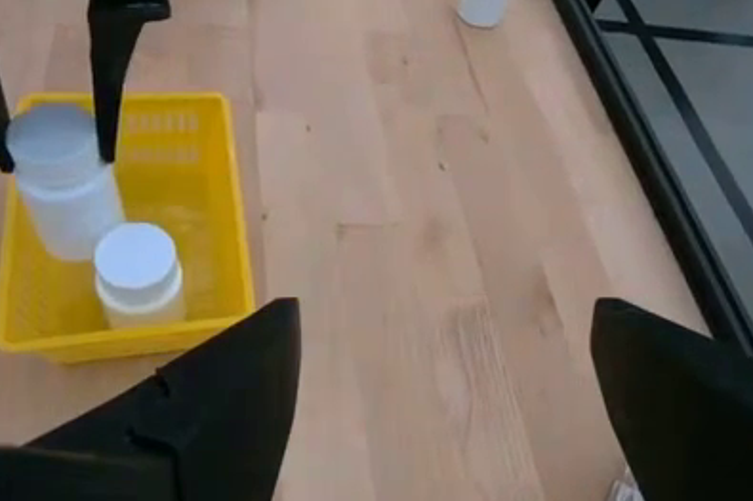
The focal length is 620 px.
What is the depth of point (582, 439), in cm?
36.2
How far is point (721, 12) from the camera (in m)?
2.41
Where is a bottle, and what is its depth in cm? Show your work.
Position in the image: (61, 174)
Edges: (37, 105), (92, 253)
Size in pixels = sqrt((92 - 37)**2 + (253 - 105)**2) = 158 px
Real size ~ 7.0 cm
Distance = focal length * real size / size in pixels = 620 * 7.0 / 158 = 27.5 cm
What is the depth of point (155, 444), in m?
0.06
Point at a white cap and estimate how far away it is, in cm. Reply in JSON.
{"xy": [52, 130], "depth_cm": 25.2}
